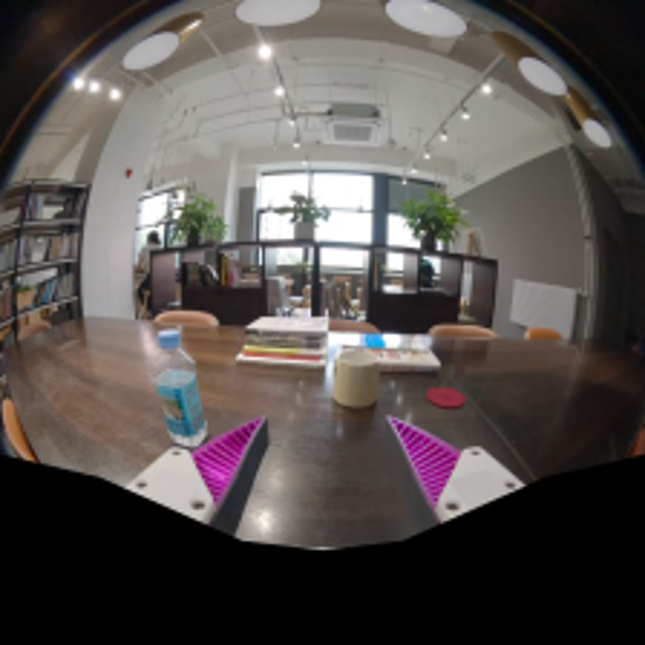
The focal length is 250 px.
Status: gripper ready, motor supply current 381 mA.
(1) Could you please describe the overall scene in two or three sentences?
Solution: A gripper with two purple-ridged fingers is held over a dark table in a bright room, with various everyday items set out on the tabletop. Behind the table are low dark shelves topped with green potted plants, with bright windows beyond them. Round lamps and track lights hang from the white ceiling.
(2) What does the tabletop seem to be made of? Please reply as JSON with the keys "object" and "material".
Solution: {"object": "tabletop", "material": "wood"}
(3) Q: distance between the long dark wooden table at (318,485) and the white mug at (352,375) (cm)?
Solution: 21.4
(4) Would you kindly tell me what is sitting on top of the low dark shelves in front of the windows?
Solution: Green potted plants
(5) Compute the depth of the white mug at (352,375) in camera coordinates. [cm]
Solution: 43.9
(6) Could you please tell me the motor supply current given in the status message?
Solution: The motor supply current is 381 mA.
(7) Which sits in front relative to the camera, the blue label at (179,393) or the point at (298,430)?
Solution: blue label at (179,393)
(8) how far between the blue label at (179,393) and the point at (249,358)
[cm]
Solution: 35.5
